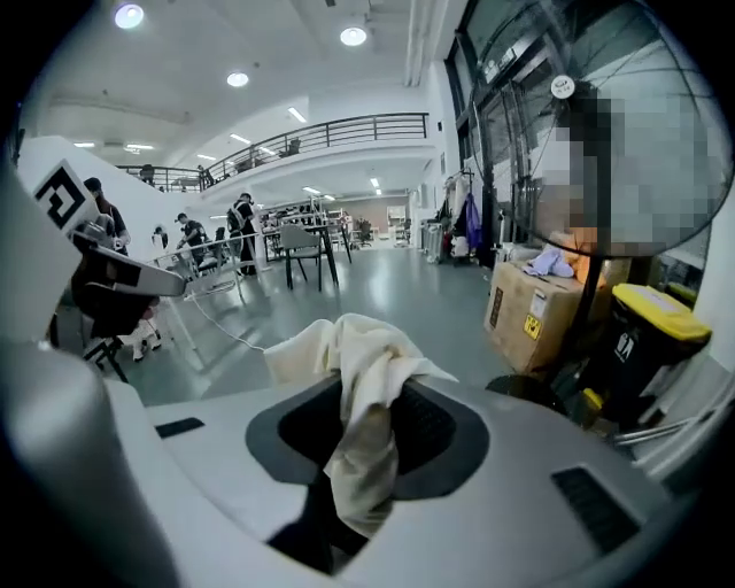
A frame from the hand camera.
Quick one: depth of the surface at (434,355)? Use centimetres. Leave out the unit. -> 92.4
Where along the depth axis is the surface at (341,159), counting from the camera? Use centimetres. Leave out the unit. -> 405.0
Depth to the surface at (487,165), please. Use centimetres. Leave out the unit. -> 201.3
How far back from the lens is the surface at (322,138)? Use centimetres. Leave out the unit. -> 406.1
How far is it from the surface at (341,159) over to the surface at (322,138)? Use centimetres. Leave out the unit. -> 108.3
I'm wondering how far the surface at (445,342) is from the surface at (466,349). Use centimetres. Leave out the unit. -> 14.1
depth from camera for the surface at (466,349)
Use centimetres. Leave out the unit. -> 92.8
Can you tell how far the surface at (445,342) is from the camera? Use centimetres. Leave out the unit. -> 101.8
